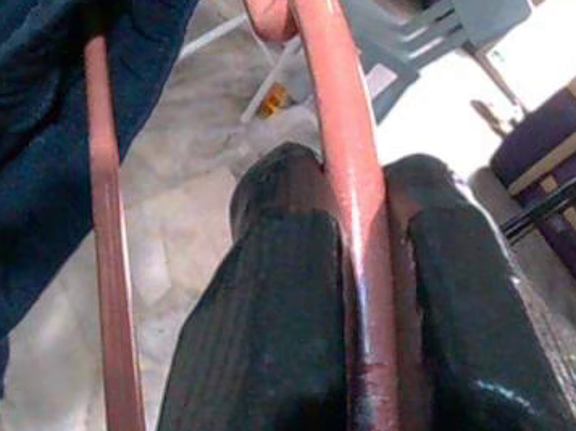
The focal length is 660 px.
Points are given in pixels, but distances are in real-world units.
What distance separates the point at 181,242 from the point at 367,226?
106.8cm

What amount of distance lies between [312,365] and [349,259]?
0.02m

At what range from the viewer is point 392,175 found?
0.08m

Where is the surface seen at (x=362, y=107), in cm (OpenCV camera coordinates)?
(1.0, -1.5, 8.6)

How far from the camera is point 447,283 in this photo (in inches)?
2.50

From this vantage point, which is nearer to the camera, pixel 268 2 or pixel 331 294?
pixel 331 294

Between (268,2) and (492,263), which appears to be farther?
(268,2)

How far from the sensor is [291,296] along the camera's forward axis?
0.06 m

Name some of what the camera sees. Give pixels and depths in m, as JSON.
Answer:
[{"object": "pink bar", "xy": [341, 142], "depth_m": 0.083}]

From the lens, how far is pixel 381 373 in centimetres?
7.2

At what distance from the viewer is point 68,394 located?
2.955ft

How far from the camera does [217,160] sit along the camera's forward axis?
132.3 centimetres

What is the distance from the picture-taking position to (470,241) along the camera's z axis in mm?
68

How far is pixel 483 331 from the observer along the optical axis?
0.196 feet

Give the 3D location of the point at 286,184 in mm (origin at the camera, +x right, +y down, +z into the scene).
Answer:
(0, -4, 76)

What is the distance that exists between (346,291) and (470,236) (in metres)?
0.01

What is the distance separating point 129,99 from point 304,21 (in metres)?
0.10
